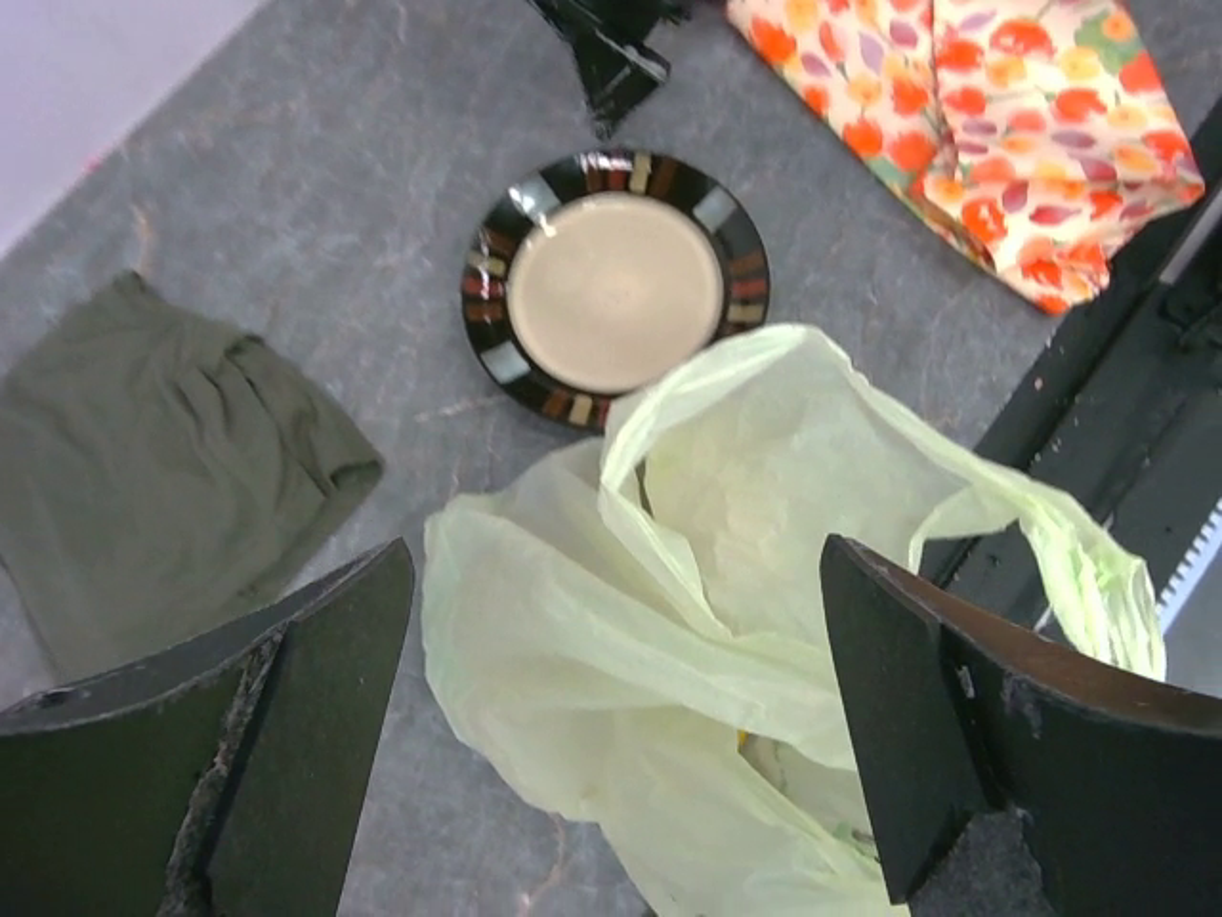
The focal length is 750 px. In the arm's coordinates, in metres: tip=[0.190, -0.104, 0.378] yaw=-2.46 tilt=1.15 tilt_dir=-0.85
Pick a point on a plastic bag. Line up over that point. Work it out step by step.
Plastic bag: pixel (625, 602)
Spot straight below the gripper: (653, 608)
Error right in the picture: about -0.011 m
Error up in the picture: about 0.002 m
Picture right, in the arm's axes = (cos(yaw), sin(yaw)) = (cos(-2.46), sin(-2.46)) = (-0.777, -0.630)
Picture up, in the arm's axes = (-sin(yaw), cos(yaw)) = (0.630, -0.777)
Move = error right * picture right + error up * picture up = -0.011 * (-0.777, -0.630) + 0.002 * (0.630, -0.777) = (0.010, 0.005) m
Target = tip + move = (0.190, -0.104) + (0.010, 0.005) = (0.200, -0.099) m
Length of the move = sqrt(0.010^2 + 0.005^2) = 0.011 m
Lined up already (within 0.02 m)? 0.011 < 0.02, so yes
